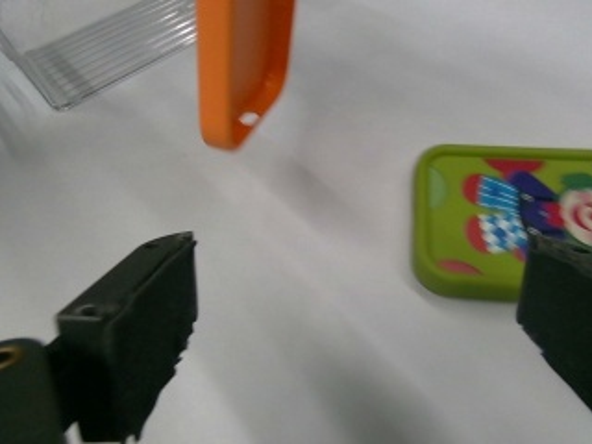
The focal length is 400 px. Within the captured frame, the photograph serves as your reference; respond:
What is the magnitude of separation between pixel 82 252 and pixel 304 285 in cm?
11.2

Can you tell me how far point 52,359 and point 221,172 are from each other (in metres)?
0.161

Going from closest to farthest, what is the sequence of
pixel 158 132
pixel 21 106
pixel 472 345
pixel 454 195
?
1. pixel 472 345
2. pixel 454 195
3. pixel 158 132
4. pixel 21 106

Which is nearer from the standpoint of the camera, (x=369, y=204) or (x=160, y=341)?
(x=160, y=341)

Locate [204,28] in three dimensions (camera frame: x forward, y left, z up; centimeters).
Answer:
(12.9, 2.9, 6.1)

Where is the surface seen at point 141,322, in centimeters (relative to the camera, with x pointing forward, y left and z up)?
(7.1, 2.6, -1.7)

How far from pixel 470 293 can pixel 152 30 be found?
11.05 inches

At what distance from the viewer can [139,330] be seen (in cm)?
7.0

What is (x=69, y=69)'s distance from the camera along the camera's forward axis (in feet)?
0.936

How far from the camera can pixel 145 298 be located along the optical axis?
72mm

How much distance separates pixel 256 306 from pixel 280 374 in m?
0.030

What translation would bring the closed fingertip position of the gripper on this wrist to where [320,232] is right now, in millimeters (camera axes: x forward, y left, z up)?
(74, 3, 2)

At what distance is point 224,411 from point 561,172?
173 millimetres

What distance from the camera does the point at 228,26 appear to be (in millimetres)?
126

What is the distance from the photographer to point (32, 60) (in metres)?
0.257

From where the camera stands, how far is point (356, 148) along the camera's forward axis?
0.214 meters

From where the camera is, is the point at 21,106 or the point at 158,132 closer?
the point at 158,132

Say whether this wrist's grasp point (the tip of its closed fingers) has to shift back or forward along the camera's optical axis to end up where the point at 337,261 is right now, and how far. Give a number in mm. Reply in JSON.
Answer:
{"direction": "forward", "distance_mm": 64}

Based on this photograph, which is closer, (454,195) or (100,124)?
(454,195)

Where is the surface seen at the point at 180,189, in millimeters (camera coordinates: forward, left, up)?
(215, 60, 17)

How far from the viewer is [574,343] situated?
75mm

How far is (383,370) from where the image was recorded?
0.478ft

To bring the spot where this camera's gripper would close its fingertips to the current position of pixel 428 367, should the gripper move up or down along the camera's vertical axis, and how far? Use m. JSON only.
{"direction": "down", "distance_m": 0.047}

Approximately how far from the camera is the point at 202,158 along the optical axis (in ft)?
0.745

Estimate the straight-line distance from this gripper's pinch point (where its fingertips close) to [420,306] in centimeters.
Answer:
6.4

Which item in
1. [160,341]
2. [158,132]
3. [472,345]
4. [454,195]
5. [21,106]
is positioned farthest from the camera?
[21,106]

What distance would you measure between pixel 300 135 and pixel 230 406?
0.465 feet
